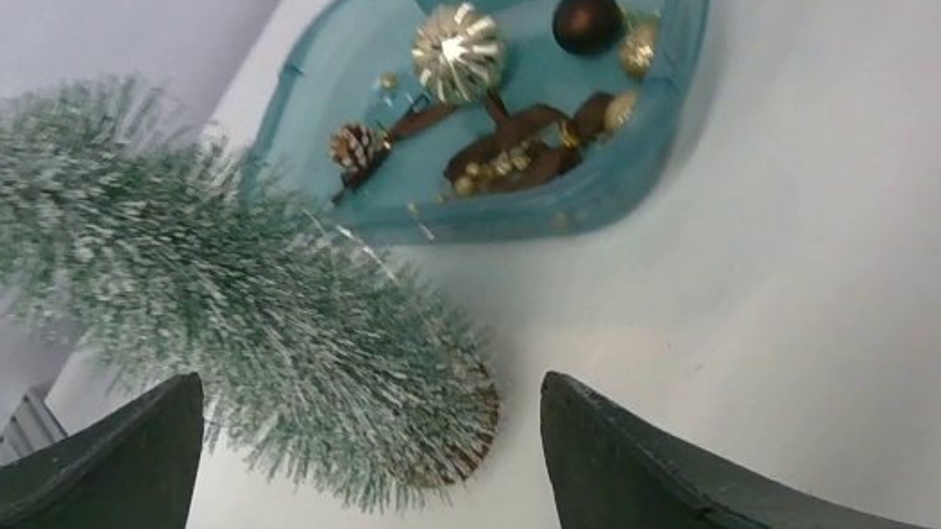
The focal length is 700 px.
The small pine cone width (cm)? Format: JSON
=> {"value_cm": 4.4}
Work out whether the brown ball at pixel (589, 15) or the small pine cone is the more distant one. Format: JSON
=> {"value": "small pine cone"}
